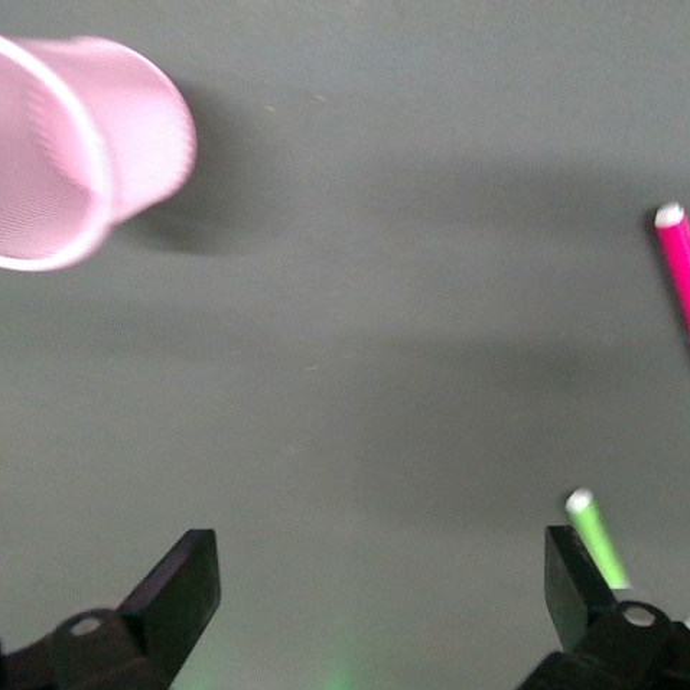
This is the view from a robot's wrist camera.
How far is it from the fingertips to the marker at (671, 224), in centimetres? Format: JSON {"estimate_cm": 24.6}
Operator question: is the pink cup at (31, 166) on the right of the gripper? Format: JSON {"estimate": false}
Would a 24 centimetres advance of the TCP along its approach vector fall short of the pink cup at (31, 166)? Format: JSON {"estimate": false}
